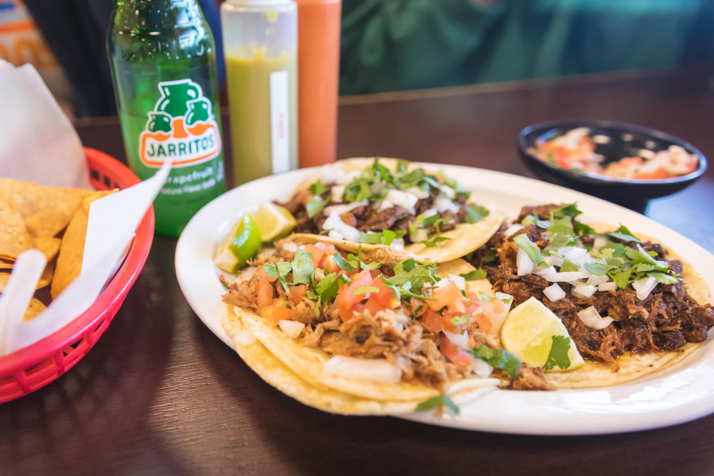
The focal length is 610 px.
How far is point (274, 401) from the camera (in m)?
0.24
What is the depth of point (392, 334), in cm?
22.4
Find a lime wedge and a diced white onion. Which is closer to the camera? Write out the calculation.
Lime wedge: at (535, 335), depth ≈ 25.2 cm
Diced white onion: at (363, 369), depth ≈ 22.2 cm
Compare the depths: 22.2 < 25.2
Closer: diced white onion
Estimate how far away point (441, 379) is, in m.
0.22
